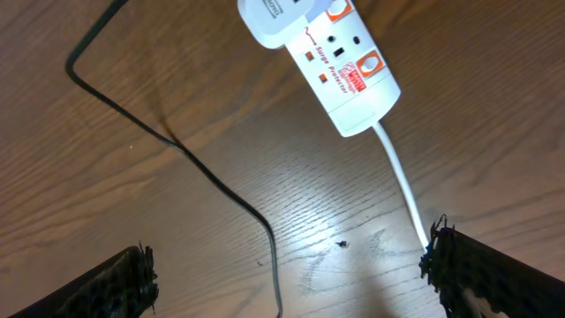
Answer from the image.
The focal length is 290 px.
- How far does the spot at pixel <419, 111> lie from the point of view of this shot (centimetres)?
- ~27.8 cm.
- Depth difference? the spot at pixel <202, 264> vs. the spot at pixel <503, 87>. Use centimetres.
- ~9.0 cm.
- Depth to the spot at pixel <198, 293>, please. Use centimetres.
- ~36.9 cm.
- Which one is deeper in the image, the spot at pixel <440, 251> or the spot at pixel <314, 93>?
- The spot at pixel <314, 93>.
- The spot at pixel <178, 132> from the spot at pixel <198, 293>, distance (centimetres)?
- ~21.2 cm.
